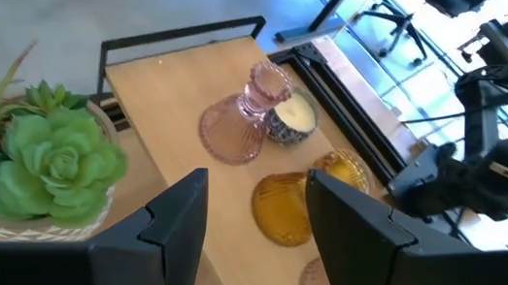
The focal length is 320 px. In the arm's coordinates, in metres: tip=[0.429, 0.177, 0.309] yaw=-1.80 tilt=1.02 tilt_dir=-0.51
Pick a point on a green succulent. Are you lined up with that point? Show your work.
Green succulent: at (63, 168)
Spot straight below the gripper: (151, 269)
Gap right in the picture ~ -0.079 m
Gap up in the picture ~ 0.067 m
Picture right, in the arm's axes = (cos(yaw), sin(yaw)) = (cos(-1.80), sin(-1.80)) = (-0.227, -0.974)
Picture up, in the arm's axes = (-sin(yaw), cos(yaw)) = (0.974, -0.227)
Move = gap right * picture right + gap up * picture up = -0.079 * (-0.227, -0.974) + 0.067 * (0.974, -0.227) = (0.083, 0.062) m
New position = tip + move = (0.429, 0.177) + (0.083, 0.062) = (0.512, 0.239) m
Length of the move = sqrt(0.083**2 + 0.062**2) = 0.104 m
Lined up (within 0.02 m)? 0.104 >= 0.02, so no
